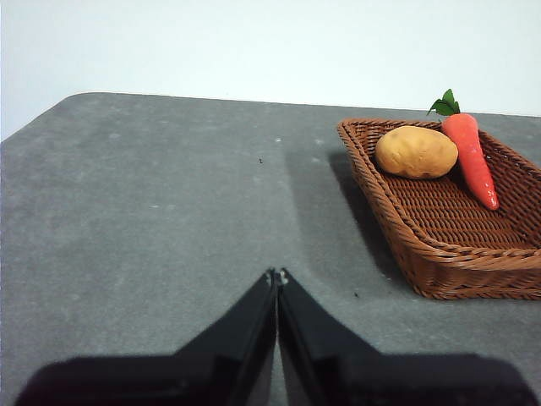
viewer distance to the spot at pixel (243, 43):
69.8 cm
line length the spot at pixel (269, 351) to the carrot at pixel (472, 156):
41.3 cm
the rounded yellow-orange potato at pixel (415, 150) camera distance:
44.0 cm
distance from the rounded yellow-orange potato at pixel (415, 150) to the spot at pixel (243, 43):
40.9 cm
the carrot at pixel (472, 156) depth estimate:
44.3 cm
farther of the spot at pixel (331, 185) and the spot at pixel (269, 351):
the spot at pixel (331, 185)
